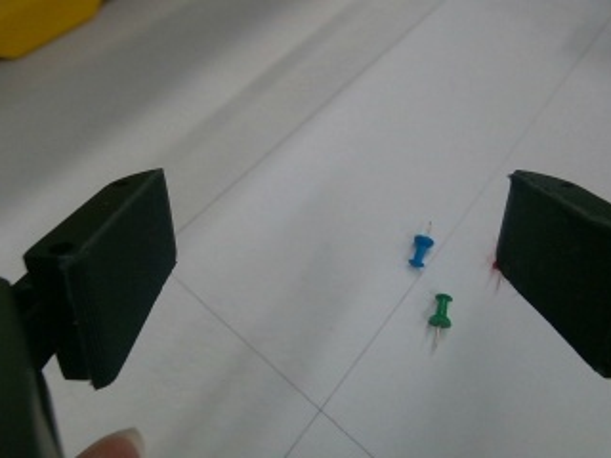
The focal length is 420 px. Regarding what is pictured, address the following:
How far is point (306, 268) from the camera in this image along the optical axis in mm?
182

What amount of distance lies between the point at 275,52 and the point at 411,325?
6.53 inches

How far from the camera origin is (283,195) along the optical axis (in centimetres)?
19.6

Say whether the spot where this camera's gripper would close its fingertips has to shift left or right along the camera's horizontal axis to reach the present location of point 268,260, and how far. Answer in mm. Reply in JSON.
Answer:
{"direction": "left", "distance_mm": 22}

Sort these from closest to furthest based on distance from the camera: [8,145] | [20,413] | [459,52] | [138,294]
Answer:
[20,413]
[138,294]
[8,145]
[459,52]

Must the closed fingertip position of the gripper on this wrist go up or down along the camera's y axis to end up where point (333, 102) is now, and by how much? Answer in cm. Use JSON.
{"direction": "up", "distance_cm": 6.4}

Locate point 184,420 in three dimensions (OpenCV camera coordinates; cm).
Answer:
(-4.4, 7.0, 15.1)

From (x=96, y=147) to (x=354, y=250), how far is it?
13.1 centimetres

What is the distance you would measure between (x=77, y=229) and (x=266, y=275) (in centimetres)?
10.9

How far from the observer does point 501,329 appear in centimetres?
17.8

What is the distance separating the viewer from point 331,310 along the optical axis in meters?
0.175

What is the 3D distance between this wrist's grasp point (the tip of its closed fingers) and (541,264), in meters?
0.050

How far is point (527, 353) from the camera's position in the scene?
17.5cm

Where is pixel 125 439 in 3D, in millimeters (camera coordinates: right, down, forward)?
(-64, 75, 146)

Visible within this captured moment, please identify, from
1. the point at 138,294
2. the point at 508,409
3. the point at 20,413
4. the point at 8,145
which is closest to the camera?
the point at 20,413

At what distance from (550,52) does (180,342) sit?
27.9 cm

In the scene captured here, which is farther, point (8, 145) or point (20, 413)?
point (8, 145)

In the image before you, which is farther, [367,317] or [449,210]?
[449,210]

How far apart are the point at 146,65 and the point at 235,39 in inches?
2.07

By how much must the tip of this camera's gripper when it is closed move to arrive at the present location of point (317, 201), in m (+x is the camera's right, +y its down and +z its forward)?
(0.000, -0.008, 0.089)

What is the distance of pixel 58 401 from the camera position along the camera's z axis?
0.149 meters

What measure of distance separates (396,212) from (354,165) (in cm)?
3.2

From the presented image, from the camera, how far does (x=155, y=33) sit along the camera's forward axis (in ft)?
0.762

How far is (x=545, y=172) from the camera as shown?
0.220 metres

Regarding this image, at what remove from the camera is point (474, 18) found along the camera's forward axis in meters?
0.269

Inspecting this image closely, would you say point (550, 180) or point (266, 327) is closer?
point (550, 180)

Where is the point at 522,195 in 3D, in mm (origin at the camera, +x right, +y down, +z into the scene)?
(49, -7, 92)
